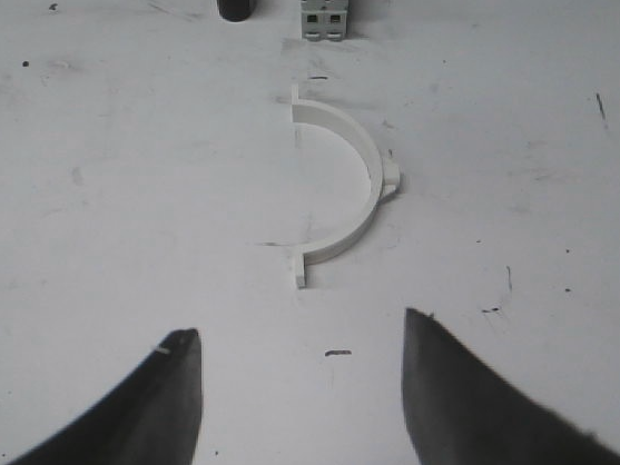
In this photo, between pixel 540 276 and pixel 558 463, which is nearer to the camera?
pixel 558 463

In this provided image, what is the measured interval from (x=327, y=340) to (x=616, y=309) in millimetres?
177

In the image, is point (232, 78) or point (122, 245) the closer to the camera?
point (122, 245)

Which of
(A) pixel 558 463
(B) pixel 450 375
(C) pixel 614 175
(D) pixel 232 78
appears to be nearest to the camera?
(A) pixel 558 463

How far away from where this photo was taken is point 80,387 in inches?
12.71

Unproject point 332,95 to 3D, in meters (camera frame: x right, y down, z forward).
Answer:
(0.017, -0.106, 0.419)

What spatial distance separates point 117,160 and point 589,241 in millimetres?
326

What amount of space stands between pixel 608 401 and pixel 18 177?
40.3cm

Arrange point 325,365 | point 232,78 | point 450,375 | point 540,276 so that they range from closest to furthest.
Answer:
1. point 450,375
2. point 325,365
3. point 540,276
4. point 232,78

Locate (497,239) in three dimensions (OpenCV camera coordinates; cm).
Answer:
(12.3, 0.5, 36.5)

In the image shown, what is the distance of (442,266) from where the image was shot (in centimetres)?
35.7

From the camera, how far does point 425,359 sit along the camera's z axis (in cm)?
10.1

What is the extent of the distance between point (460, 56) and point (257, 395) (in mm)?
300

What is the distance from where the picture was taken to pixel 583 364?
330 mm

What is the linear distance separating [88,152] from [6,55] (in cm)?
12.6

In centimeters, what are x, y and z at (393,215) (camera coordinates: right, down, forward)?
(5.7, -1.2, 37.3)

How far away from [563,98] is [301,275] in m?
0.24

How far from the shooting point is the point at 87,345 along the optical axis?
33.3cm

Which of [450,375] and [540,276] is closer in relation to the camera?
[450,375]

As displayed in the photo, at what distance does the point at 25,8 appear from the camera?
1.501 ft

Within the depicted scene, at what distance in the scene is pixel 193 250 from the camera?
36.1cm

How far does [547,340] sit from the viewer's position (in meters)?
0.34

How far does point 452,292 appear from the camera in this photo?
34.9 centimetres
